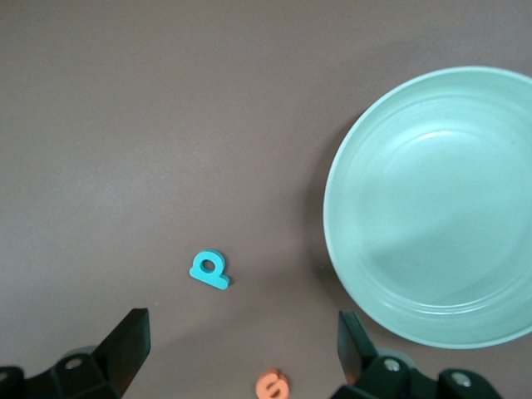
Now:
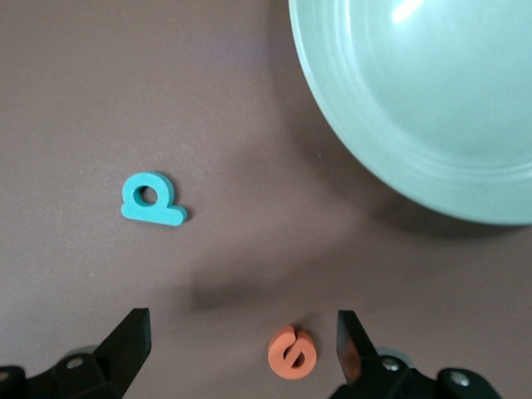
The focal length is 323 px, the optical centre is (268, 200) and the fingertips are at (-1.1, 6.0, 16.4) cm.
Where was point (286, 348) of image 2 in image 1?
[269, 383]
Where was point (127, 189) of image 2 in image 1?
[197, 259]
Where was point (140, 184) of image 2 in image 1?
[206, 258]
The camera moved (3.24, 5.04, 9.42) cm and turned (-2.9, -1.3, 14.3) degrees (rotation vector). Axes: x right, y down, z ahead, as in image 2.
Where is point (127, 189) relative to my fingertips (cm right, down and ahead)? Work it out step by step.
In image 1: (197, 259)
Lens distortion: small
Without the rotation = (197, 259) rotated by (2.9, 1.3, -14.3) degrees = (220, 257)
Disparity in x = 220 - 127 = 93 px
Pixels from centre = 220 - 268 = -48 px
Depth = (focal length · move right - pixels from centre · move ahead) / disparity = (323 · 3.24 - (-48) · 9.42) / 93 = (1046.52 - (-452.16)) / 93 = 1498.68 / 93 = 16.1 cm
Right of the camera = (x - centre x) · depth / focal length = (127 - 268) · 16.1 / 323 = -7.0 cm
Down from the camera = (y - centre y) · depth / focal length = (189 - 200) · 16.1 / 323 = -0.5 cm
Offset = (right, down, depth) - fingertips = (-7.0, -0.5, 16.1) - (-1.1, 6.0, 16.4) = (-5.9, -6.5, -0.3) cm
Between the fingers? no
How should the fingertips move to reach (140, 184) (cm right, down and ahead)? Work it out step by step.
In image 1: (206, 258)
Lens distortion: small
Without the rotation = (206, 258) rotated by (2.9, 1.3, -14.3) degrees = (228, 254)
Disparity in x = 228 - 140 = 88 px
Pixels from centre = 228 - 268 = -40 px
Depth = (focal length · move right - pixels from centre · move ahead) / disparity = (323 · 3.24 - (-40) · 9.42) / 88 = (1046.52 - (-376.8)) / 88 = 1423.32 / 88 = 16.2 cm
Right of the camera = (x - centre x) · depth / focal length = (140 - 268) · 16.2 / 323 = -6.4 cm
Down from the camera = (y - centre y) · depth / focal length = (184 - 200) · 16.2 / 323 = -0.8 cm
Offset = (right, down, depth) - fingertips = (-6.4, -0.8, 16.2) - (-1.1, 6.0, 16.4) = (-5.3, -6.8, -0.2) cm
Between the fingers? no
